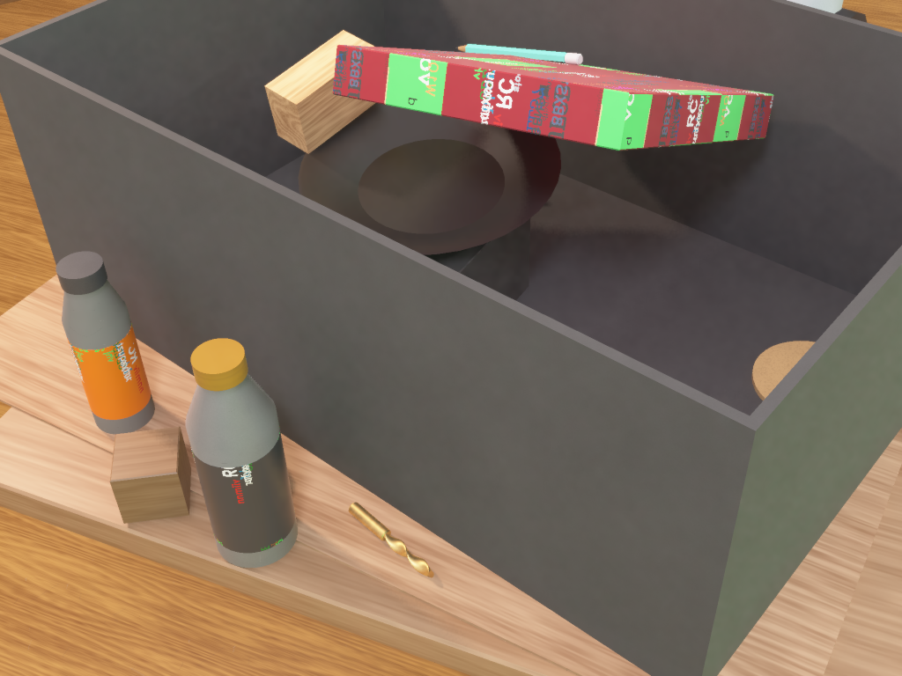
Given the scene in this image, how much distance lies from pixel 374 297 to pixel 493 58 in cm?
27.6

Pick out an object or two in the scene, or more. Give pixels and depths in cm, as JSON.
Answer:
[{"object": "box", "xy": [552, 97], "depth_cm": 65.0}, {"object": "block", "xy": [313, 98], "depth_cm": 82.9}]

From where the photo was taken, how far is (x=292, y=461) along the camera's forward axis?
772mm

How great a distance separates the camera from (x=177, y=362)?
848 mm

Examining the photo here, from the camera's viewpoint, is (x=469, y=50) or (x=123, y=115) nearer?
(x=123, y=115)

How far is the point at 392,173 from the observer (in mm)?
863

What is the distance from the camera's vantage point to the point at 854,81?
79.4 cm

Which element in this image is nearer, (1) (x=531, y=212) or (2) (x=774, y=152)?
(1) (x=531, y=212)

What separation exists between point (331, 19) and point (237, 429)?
0.525 m

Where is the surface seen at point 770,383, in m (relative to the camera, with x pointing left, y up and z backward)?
(-0.232, -0.033, -0.809)

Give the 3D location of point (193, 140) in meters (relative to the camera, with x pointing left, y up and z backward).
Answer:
(0.222, 0.170, -0.956)

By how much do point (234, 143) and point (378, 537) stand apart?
1.436 feet

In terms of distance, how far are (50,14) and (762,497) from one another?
9.294 ft

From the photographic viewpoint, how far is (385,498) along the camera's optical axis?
2.430ft

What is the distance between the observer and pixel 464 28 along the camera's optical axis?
1.017 meters

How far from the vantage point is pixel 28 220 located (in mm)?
2208

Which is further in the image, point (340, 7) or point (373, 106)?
point (340, 7)

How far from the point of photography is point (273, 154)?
104.0 centimetres
